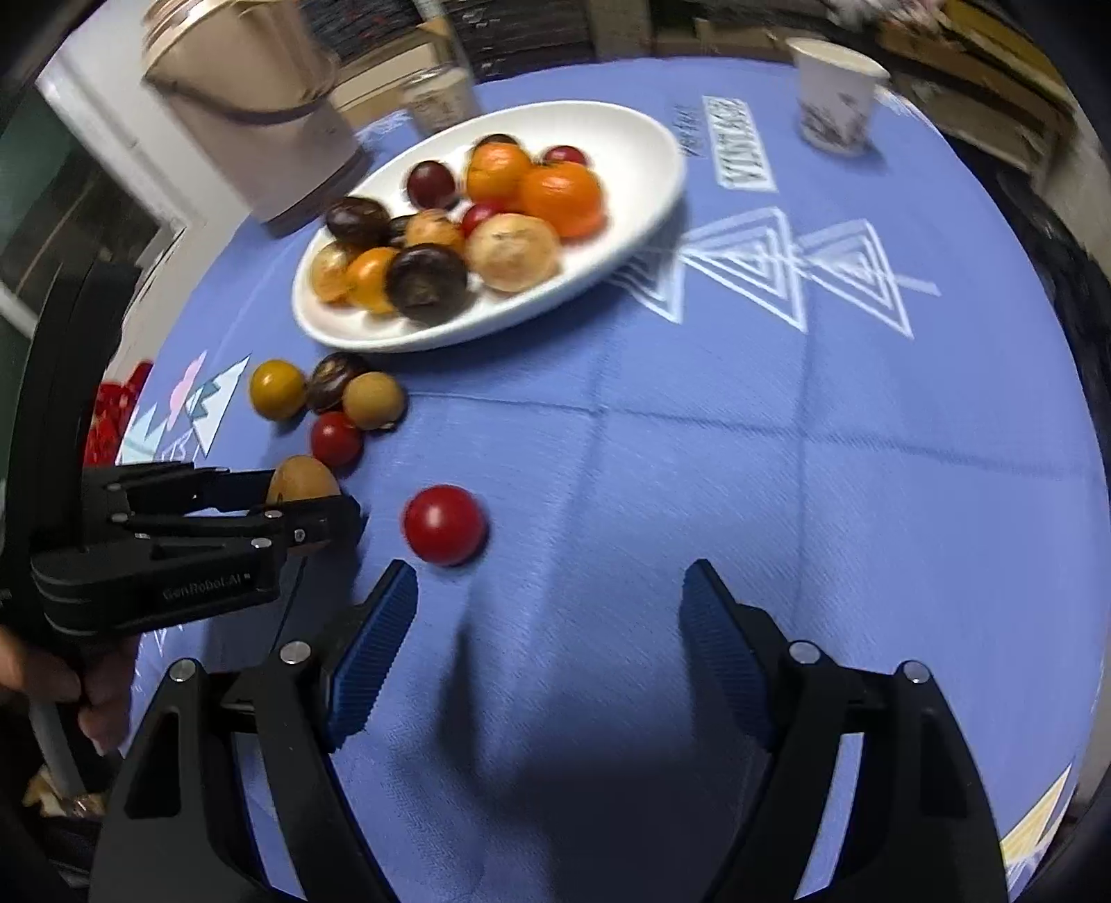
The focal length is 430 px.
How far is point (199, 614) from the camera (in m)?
0.083
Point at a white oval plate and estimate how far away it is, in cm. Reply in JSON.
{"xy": [638, 161], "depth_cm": 21.3}
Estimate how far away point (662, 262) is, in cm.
19.5
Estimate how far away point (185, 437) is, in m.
0.274
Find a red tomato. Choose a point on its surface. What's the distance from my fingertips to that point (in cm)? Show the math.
Where the fingertips would meet: at (552, 575), depth ~ 12.9 cm
Red tomato: at (441, 522), depth ~ 14.6 cm
Forward = object depth - fingertip depth = 14.6 - 12.9 = 1.7 cm
Right of the fingertips ~ -3.9 cm
Down from the fingertips ~ -1.4 cm
Distance = sqrt(forward**2 + right**2 + down**2) = sqrt(1.7**2 + (-3.9)**2 + (-1.4)**2) = 4.5 cm
